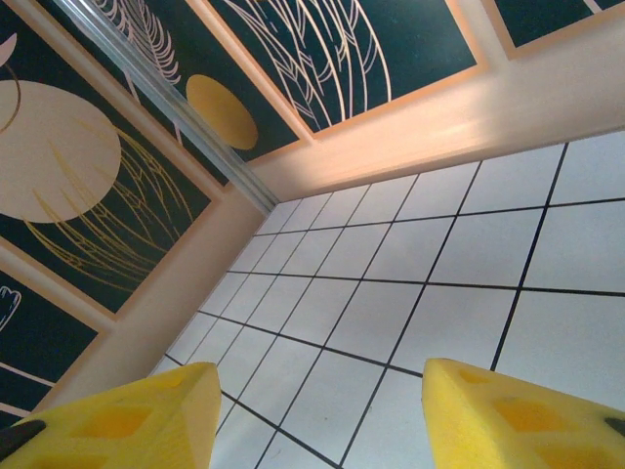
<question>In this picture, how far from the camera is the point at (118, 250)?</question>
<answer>The range from the camera to the point at (118, 250) is 29.6 in.</answer>
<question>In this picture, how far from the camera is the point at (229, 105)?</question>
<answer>The range from the camera to the point at (229, 105) is 29.5 in.</answer>
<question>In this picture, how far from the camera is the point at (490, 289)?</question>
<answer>The range from the camera to the point at (490, 289) is 14.1 in.</answer>
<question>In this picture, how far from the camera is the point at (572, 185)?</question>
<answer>The range from the camera to the point at (572, 185) is 14.9 in.</answer>
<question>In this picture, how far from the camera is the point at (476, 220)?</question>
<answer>The range from the camera to the point at (476, 220) is 17.2 in.</answer>
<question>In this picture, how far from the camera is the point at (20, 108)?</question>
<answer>The range from the camera to the point at (20, 108) is 26.4 in.</answer>
